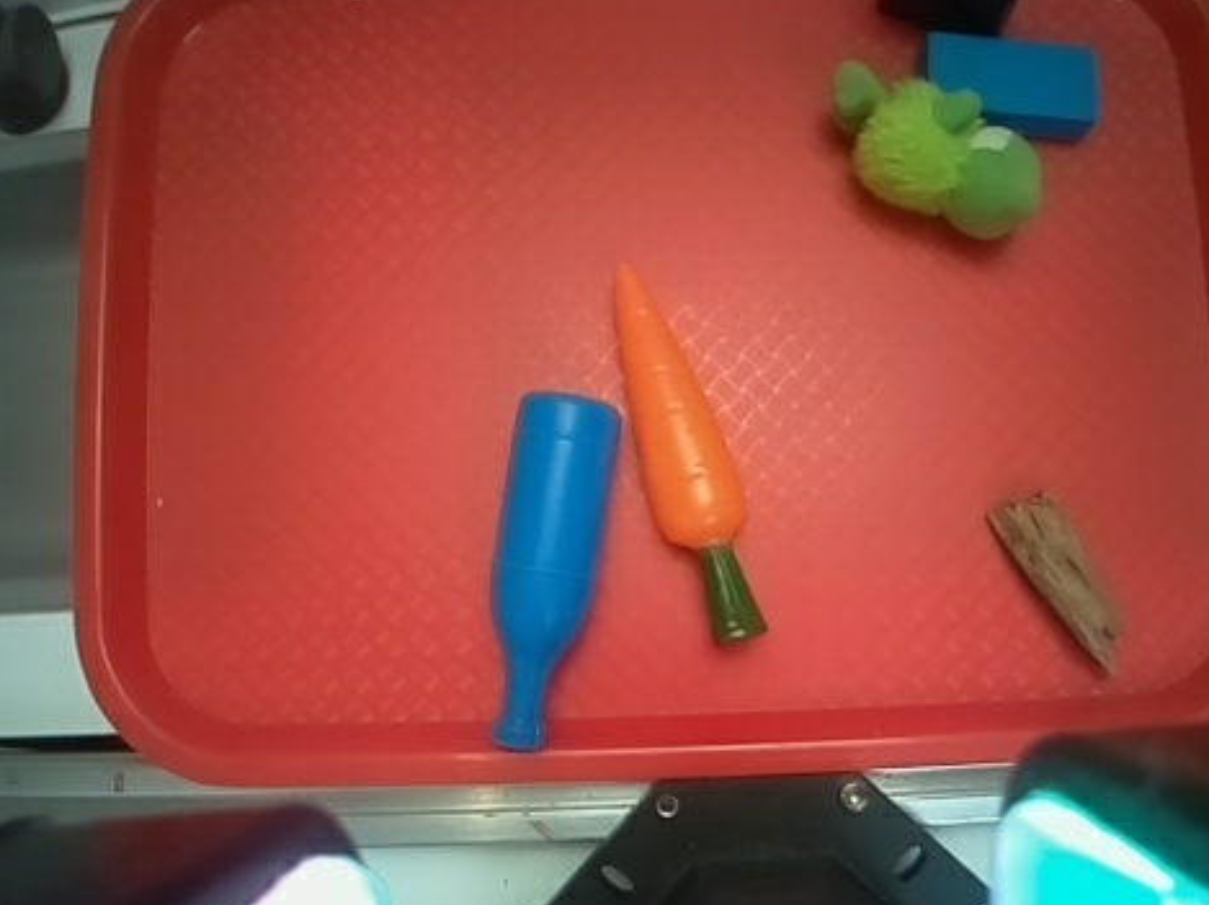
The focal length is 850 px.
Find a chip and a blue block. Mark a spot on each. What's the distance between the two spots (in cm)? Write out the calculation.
Chip: at (1058, 573), depth ≈ 28.9 cm
Blue block: at (1011, 86), depth ≈ 29.3 cm
Gap in the image plane ≈ 17.4 cm
Depth gap = 29.3 - 28.9 = 0.4 cm
Distance = √(gap in the image plane² + depth gap²) = √(17.4² + 0.4²) = 17.4 cm
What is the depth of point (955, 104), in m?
0.273
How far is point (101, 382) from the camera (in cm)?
27.9
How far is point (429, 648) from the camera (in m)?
0.292
